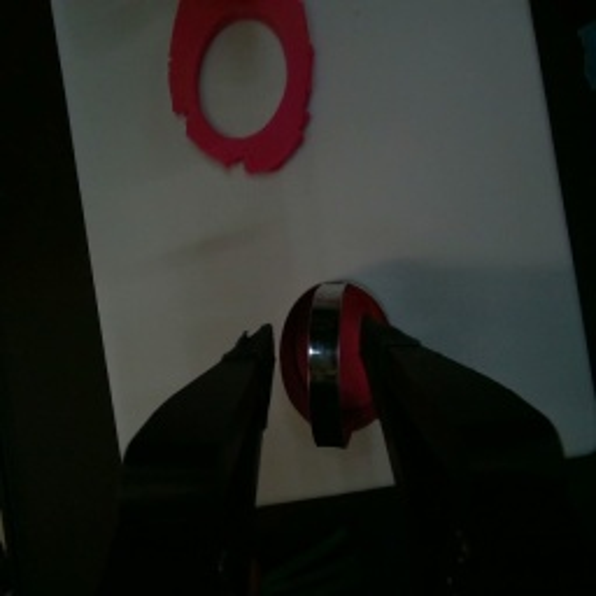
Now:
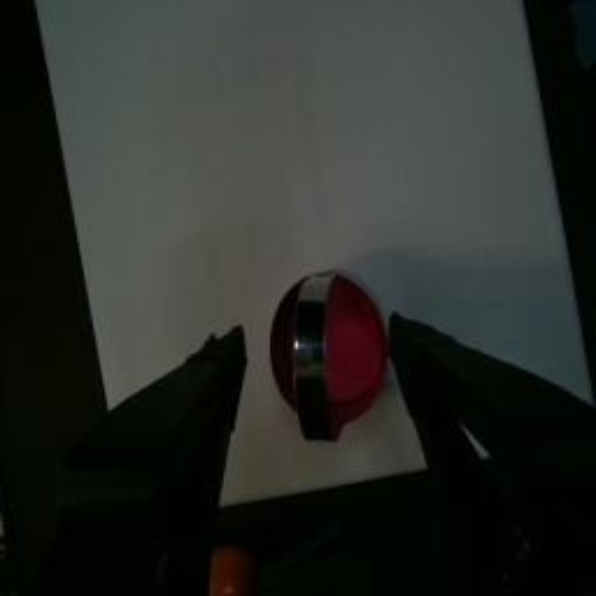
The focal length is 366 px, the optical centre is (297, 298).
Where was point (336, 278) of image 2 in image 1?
[348, 286]
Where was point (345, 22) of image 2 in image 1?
[354, 37]
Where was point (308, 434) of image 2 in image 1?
[319, 440]
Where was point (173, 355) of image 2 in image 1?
[181, 362]
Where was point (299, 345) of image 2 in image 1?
[313, 352]
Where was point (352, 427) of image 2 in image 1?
[360, 434]
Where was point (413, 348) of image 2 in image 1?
on the gripper
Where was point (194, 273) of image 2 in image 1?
[203, 281]
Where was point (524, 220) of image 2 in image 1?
[530, 230]
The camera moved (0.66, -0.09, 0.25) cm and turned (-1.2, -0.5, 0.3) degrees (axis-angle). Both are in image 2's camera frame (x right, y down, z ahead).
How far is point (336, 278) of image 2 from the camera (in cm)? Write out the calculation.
In image 1: (348, 286)
Lens distortion: small
Corrected for the turn = (348, 286) rotated by (1.2, 0.5, -0.3) degrees = (351, 278)
Shift in x = 351 − 336 = 15 px
Pixels from centre = 351 − 297 = 54 px
Depth = (focal length × move right − pixels from centre × move ahead) / shift = (366 × 0.66 − 54 × 0.25) / 15 = (241.56 − 13.5) / 15 = 228.06 / 15 = 15.2 cm
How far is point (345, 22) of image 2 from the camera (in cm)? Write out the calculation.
In image 1: (354, 37)
Lens distortion: small, but non-square pixels can throw off triangulation
Depth by eye ≈ 19.2 cm
